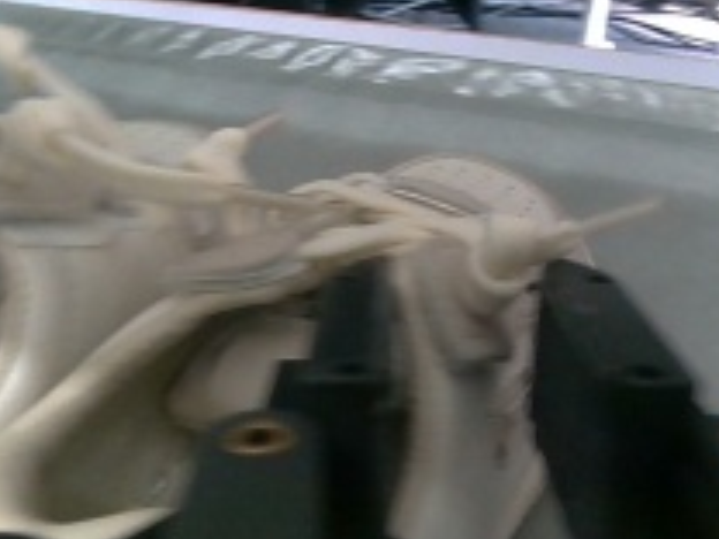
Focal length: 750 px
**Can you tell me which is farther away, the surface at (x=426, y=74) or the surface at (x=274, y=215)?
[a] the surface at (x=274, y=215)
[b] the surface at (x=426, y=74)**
[b]

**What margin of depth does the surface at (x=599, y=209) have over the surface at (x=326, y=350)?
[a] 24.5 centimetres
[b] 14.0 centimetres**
[b]

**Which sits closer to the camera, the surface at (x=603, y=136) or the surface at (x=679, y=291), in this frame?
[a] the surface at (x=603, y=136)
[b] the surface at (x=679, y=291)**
[b]

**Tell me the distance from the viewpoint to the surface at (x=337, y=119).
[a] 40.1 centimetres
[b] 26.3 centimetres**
[b]

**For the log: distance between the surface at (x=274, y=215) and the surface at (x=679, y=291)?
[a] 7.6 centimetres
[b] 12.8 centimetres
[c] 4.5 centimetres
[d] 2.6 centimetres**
[b]

